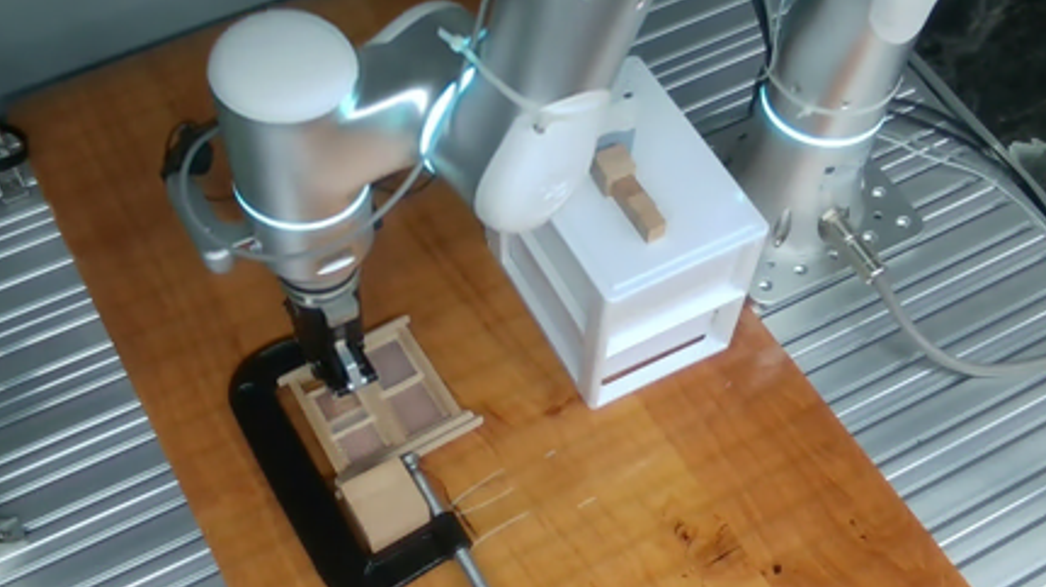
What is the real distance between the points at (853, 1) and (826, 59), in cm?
6.8
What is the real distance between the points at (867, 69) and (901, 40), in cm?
3.7
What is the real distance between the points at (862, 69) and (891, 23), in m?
0.06
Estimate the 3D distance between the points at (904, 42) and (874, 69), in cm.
3.2
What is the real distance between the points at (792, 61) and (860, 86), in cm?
6.6
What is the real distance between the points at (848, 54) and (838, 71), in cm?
2.1
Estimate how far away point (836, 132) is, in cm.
106.8
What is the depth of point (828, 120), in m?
1.05
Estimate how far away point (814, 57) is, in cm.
100.5
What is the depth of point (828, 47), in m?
0.99
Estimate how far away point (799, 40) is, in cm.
100.9
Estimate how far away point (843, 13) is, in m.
0.95
